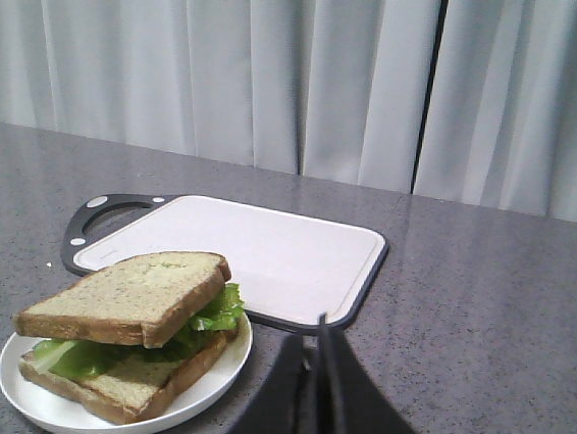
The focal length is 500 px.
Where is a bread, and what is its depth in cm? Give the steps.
Pixel: (119, 305)
Edges: (42, 336), (229, 274)
Size in pixels = sqrt((229 - 42)**2 + (336 - 274)**2) = 197 px
Real size ~ 14.4 cm
Distance = focal length * real size / size in pixels = 500 * 14.4 / 197 = 36.5 cm
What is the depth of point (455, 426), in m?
0.363
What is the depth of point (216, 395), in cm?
35.2
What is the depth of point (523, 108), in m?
0.724
